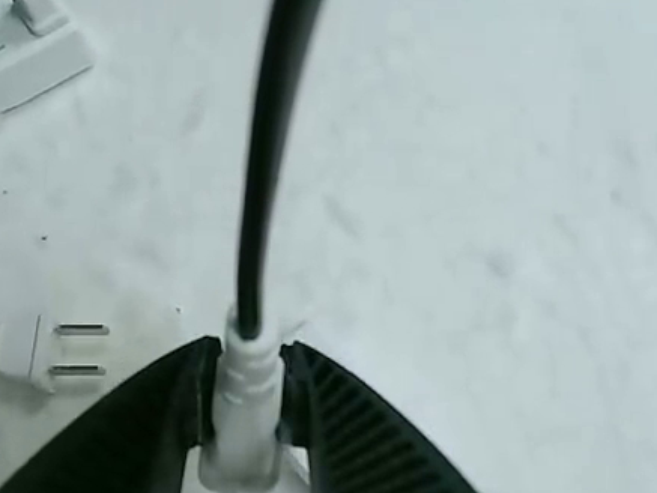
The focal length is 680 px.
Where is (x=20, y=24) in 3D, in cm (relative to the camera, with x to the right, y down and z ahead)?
(-10.9, -7.8, 23.7)

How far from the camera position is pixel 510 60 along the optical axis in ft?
0.80

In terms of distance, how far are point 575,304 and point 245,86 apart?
0.13 m

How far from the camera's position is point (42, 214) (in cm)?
22.4

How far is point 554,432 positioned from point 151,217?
137 mm

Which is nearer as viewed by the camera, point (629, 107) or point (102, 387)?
point (102, 387)

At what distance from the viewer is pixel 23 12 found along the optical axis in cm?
23.1

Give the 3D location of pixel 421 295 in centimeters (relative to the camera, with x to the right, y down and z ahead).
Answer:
(2.8, 1.5, 20.3)

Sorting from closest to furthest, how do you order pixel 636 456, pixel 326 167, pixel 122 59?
pixel 636 456, pixel 326 167, pixel 122 59

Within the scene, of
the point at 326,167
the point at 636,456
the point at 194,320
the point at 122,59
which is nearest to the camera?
the point at 636,456

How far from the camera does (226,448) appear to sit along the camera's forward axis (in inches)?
5.01

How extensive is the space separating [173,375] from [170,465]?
0.02 meters

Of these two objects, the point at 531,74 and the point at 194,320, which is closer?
the point at 194,320

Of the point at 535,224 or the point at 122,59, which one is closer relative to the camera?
the point at 535,224

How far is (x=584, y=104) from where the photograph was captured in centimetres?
23.2

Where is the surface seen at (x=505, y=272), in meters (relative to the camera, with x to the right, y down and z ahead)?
(0.052, 0.008, 0.205)

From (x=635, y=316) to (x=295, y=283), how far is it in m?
0.10

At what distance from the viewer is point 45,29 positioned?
0.760 ft

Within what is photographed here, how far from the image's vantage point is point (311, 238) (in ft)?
0.70

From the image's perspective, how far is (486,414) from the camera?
0.18 meters

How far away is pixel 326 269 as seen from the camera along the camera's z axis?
208mm

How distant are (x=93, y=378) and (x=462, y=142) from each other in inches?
5.46

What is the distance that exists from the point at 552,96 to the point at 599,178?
34 millimetres
